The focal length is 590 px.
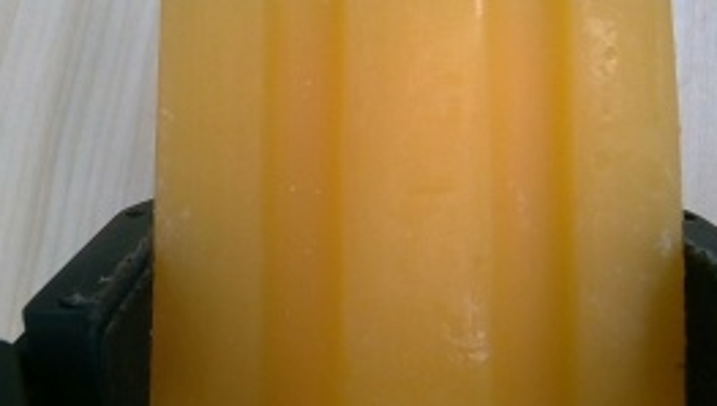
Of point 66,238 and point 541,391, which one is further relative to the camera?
point 66,238

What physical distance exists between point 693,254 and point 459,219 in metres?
0.032

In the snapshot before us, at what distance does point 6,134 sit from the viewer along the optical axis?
0.684 feet

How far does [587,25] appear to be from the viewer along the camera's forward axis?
7.4 centimetres

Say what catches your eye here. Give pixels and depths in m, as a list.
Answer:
- ridged orange block [413,235]: 0.071 m

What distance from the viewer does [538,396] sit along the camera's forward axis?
0.241 ft

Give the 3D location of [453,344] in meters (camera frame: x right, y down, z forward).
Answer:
(0.011, 0.017, 0.071)

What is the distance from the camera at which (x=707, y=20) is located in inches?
7.86

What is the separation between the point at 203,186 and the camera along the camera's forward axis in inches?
2.88

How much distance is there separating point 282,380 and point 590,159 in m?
0.047

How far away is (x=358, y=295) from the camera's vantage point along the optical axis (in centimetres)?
7.1

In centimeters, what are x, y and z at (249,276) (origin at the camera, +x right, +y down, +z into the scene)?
(-1.3, 0.9, 7.3)

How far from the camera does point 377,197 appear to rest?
0.233ft

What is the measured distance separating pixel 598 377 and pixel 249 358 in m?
0.043

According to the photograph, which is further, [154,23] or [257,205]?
[154,23]

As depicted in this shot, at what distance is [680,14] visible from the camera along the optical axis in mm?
200

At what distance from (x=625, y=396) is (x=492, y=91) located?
4.1 cm
